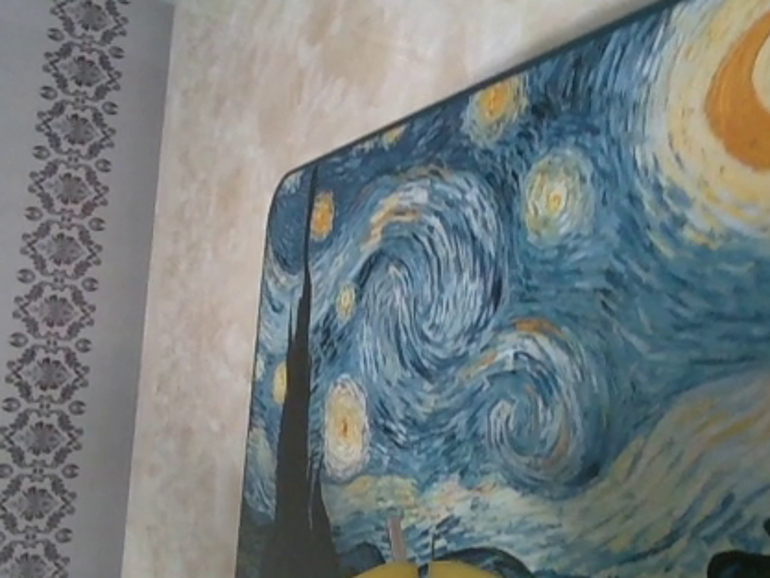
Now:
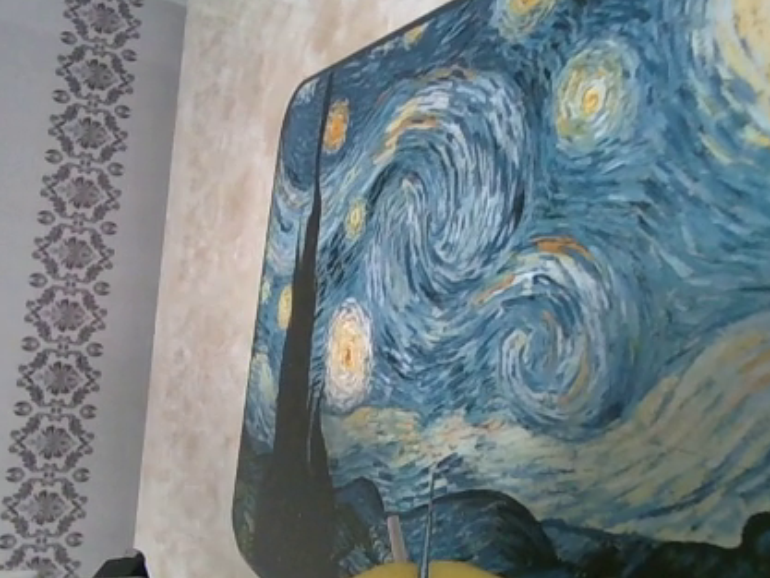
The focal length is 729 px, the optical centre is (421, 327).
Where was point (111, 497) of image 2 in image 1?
[101, 493]
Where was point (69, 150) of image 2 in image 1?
[56, 146]
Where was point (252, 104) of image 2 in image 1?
[244, 97]
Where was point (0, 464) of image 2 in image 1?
out of view
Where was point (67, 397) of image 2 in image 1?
[56, 393]
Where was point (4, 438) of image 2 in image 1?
out of view
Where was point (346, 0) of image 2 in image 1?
out of view
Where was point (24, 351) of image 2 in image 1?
[13, 347]
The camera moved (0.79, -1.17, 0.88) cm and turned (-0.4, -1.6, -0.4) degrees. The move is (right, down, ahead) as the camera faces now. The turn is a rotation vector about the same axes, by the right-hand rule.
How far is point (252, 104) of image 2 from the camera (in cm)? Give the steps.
Match in image 1: (244, 97)
Lens distortion: small
With the camera's turn undone = (244, 97) rotated by (0.4, 1.6, 0.4) degrees = (267, 92)
Parallax in x = 267 − 252 = 15 px
Pixels from centre = 267 − 421 = -154 px
Depth = (focal length × move right − pixels from centre × move ahead) ÷ parallax = (729 × 0.79 − (-154) × 0.88) ÷ 15 = (575.91 − (-135.52)) ÷ 15 = 711.43 ÷ 15 = 47.4 cm
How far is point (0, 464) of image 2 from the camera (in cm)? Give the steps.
Match in image 1: out of view, so can't triangulate
Depth ≈ 64.4 cm
